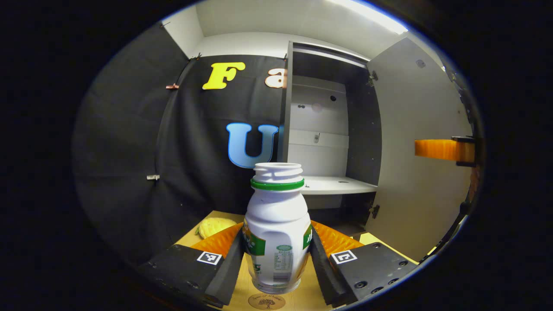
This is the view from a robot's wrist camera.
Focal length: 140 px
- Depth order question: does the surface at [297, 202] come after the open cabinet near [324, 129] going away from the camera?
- no
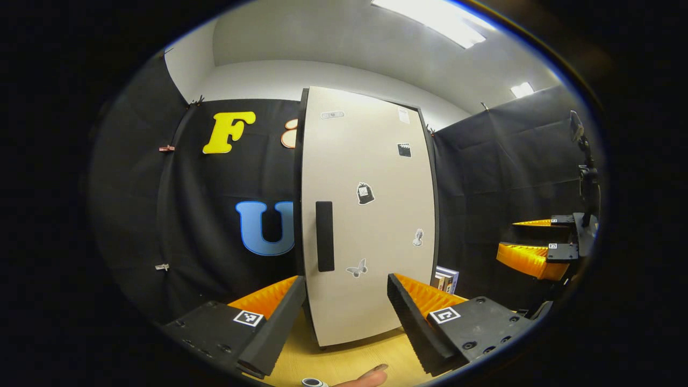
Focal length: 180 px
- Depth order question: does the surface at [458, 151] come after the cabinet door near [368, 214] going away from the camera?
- yes
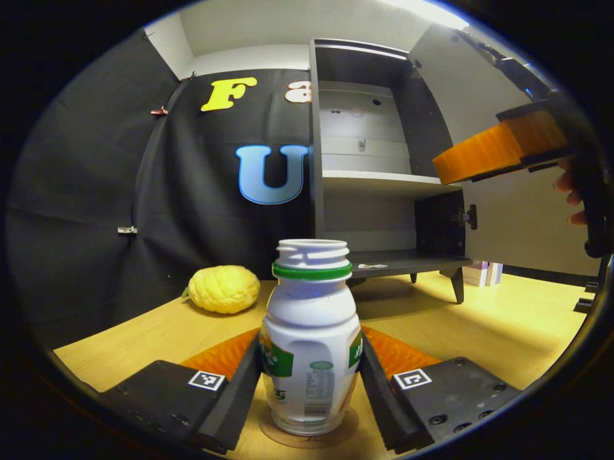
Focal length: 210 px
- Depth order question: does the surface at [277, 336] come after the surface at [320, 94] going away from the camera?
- no
